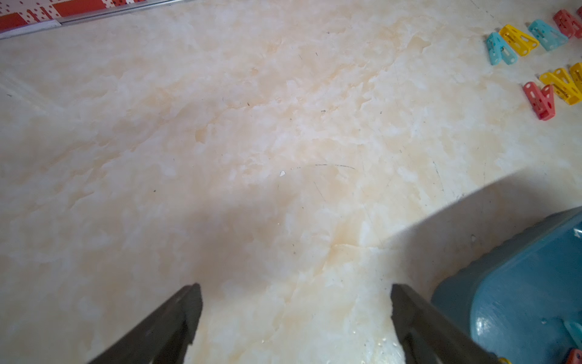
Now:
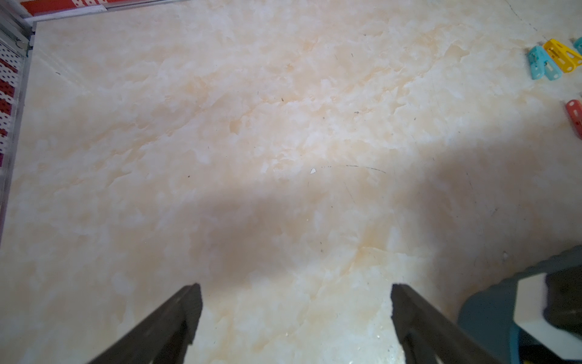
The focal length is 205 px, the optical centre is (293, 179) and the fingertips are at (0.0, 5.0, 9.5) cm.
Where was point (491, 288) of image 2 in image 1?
[461, 271]
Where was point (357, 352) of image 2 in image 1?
[334, 350]
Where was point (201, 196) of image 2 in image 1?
[168, 209]
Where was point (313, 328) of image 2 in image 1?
[289, 331]
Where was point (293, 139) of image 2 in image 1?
[261, 144]
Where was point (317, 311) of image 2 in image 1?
[292, 314]
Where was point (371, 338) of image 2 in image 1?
[347, 334]
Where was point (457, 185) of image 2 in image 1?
[425, 175]
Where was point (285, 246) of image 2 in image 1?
[257, 252]
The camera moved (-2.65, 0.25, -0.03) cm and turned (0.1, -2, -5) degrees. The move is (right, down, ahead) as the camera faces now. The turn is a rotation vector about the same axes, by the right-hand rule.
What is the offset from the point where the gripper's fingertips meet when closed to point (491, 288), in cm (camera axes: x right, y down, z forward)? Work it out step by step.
In image 1: (461, 271)
Lens distortion: small
Corrected for the turn = (461, 271) rotated by (-0.1, 2, 5) degrees = (464, 289)
Parallax in x = 464 - 491 = -27 px
Pixels from centre = 464 - 293 = 171 px
Depth = (focal length × move right - pixels from centre × move ahead) / parallax = (205 × (-2.65) - 171 × (-0.03)) / (-27) = (-543.25 - (-5.13)) / (-27) = -538.12 / (-27) = 19.9 cm
Right of the camera ≈ 19.3 cm
Down from the camera ≈ 10.0 cm
From the fingertips = (right, down, depth) - fingertips = (19.3, 10.0, 19.9) - (0.0, 5.0, 9.5) = (19.3, 5.0, 10.4) cm
Between the fingers? no
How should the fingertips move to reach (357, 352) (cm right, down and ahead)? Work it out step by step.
In image 1: (334, 350)
Lens distortion: small
Corrected for the turn = (334, 350) rotated by (-0.1, 2, 5) degrees = (326, 355)
Parallax in x = 326 - 357 = -31 px
Pixels from centre = 326 - 293 = 33 px
Depth = (focal length × move right - pixels from centre × move ahead) / parallax = (205 × (-2.65) - 33 × (-0.03)) / (-31) = (-543.25 - (-0.99)) / (-31) = -542.26 / (-31) = 17.5 cm
Right of the camera ≈ 5.4 cm
Down from the camera ≈ 13.9 cm
From the fingertips = (right, down, depth) - fingertips = (5.4, 13.9, 17.5) - (0.0, 5.0, 9.5) = (5.4, 8.9, 8.0) cm
Between the fingers? no
